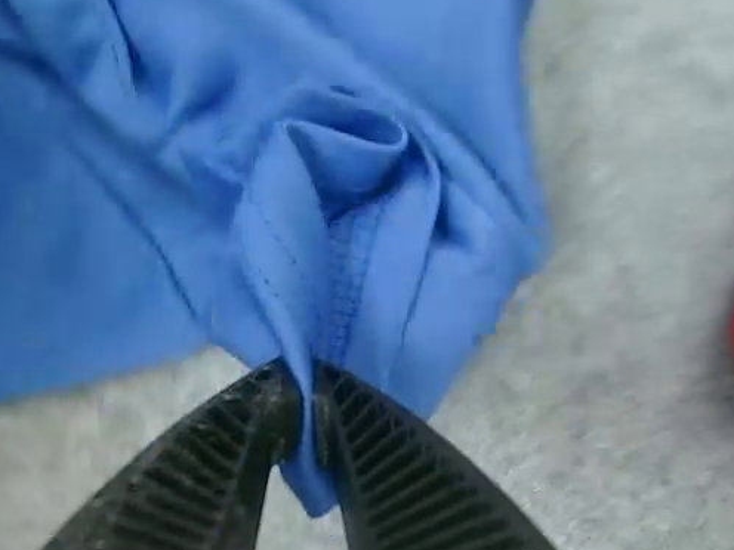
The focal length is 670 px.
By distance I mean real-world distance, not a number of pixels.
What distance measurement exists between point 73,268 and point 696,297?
17.5cm

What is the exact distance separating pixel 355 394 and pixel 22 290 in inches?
4.16

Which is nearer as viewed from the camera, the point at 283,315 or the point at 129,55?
the point at 283,315

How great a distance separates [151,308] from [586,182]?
124mm

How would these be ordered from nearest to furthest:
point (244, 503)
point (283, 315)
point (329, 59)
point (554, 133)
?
point (244, 503), point (283, 315), point (329, 59), point (554, 133)

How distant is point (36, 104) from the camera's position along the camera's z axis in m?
0.17

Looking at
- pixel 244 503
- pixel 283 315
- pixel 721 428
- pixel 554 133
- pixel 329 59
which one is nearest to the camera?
pixel 244 503

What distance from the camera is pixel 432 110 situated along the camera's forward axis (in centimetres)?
16.7

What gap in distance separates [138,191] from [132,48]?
35 mm

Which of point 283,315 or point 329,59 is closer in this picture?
point 283,315

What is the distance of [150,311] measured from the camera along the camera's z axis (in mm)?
179

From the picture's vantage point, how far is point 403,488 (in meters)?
0.10

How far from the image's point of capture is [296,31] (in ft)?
0.53

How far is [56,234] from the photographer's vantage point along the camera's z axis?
17.5 cm

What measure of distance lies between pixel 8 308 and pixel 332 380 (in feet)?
0.33

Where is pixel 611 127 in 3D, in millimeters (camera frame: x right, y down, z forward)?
(66, -40, 186)

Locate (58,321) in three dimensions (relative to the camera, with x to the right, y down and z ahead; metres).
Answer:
(-0.083, 0.013, 0.179)

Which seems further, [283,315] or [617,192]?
[617,192]

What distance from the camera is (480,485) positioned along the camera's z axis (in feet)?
0.32

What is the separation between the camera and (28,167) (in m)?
0.17

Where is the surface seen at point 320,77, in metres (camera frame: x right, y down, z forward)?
(-0.011, -0.047, 0.162)

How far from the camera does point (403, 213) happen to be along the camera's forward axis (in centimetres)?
16.2

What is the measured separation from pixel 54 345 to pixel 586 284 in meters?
0.15
